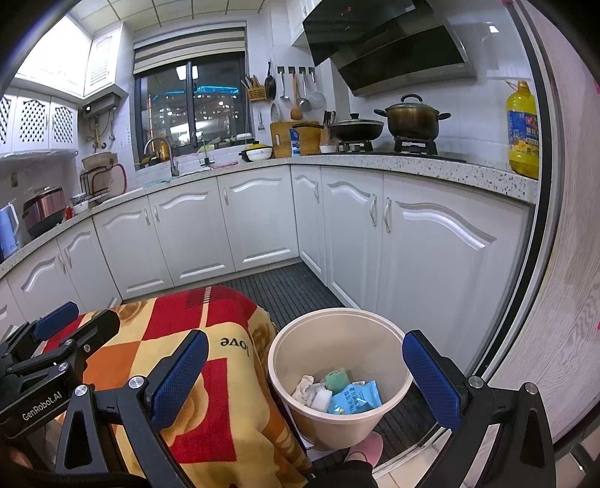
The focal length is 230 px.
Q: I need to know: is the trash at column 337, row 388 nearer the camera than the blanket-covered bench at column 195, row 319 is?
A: no
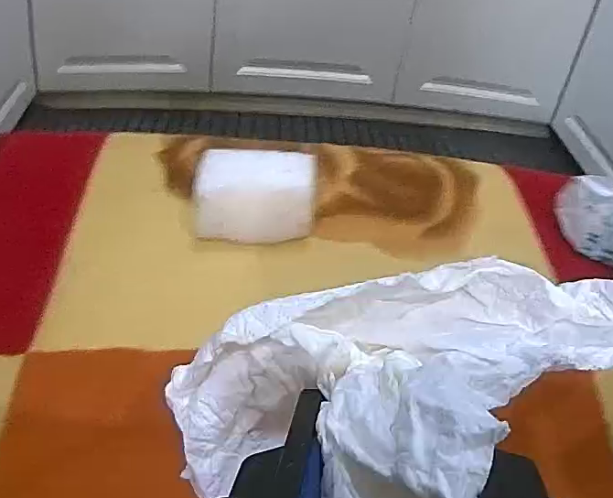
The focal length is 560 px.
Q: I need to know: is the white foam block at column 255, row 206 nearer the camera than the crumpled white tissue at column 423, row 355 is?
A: no
